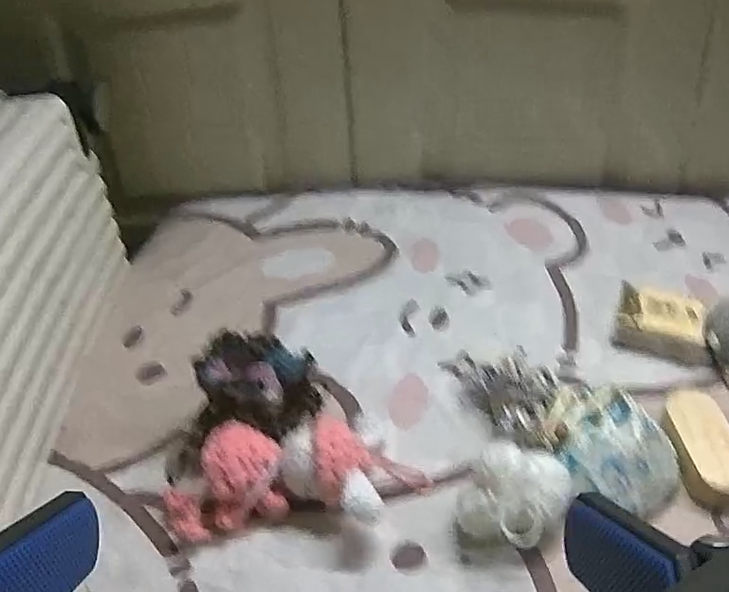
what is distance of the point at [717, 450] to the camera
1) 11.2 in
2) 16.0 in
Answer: 2) 16.0 in
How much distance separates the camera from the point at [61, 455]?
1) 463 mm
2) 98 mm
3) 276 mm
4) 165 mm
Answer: 1) 463 mm
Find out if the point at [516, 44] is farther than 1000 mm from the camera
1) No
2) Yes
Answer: 1) No
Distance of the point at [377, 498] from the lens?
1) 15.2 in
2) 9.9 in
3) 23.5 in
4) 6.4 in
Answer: 1) 15.2 in
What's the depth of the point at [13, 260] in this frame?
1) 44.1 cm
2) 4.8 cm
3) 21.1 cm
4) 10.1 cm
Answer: 1) 44.1 cm
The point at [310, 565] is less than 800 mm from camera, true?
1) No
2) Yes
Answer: 2) Yes
